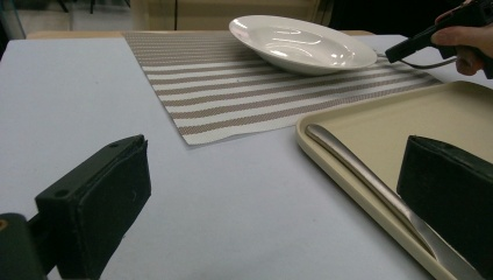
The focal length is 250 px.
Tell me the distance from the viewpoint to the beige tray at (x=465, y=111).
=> Roughly 32.9 cm.
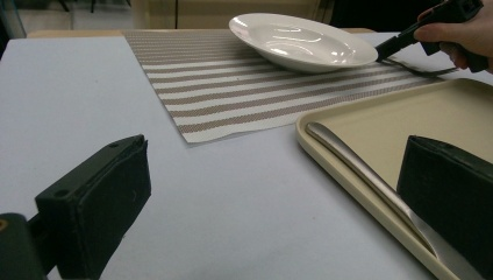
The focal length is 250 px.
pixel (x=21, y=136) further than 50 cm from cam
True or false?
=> False.
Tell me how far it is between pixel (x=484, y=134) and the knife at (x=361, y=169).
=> Roughly 20.0 cm.
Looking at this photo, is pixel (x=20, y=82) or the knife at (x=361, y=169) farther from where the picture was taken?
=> Pixel (x=20, y=82).
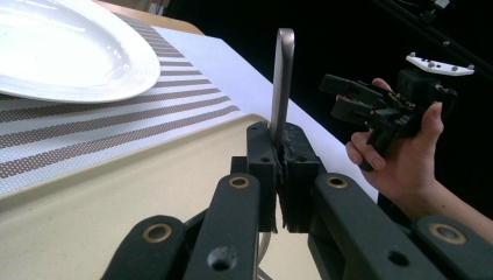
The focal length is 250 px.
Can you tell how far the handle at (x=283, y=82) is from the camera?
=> Roughly 8.4 cm.
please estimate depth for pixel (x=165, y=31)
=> Roughly 47.4 cm.
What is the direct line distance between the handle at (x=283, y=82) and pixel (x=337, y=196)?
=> Roughly 4.0 cm.
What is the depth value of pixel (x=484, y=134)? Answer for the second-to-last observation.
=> Roughly 27.9 cm.
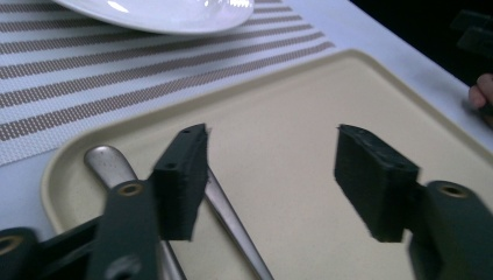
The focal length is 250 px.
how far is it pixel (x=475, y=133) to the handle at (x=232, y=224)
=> Roughly 37.8 cm.
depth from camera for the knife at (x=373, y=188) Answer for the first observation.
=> Roughly 18.2 cm.
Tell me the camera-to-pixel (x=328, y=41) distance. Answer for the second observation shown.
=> Roughly 41.3 cm.
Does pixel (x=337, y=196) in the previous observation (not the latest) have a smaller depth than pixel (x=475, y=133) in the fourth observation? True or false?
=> True.
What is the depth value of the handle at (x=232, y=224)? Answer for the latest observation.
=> Roughly 14.4 cm.
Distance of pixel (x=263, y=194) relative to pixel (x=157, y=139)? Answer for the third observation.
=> Roughly 18.9 cm.
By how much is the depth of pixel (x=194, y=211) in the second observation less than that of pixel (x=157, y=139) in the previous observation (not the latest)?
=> 9.3 cm.
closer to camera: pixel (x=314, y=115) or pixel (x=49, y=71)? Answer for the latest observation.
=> Pixel (x=49, y=71).
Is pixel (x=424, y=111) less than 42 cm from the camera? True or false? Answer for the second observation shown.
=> True.
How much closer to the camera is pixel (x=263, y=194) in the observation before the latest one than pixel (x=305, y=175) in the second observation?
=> 10.7 cm.
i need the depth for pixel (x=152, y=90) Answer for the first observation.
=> Roughly 25.7 cm.
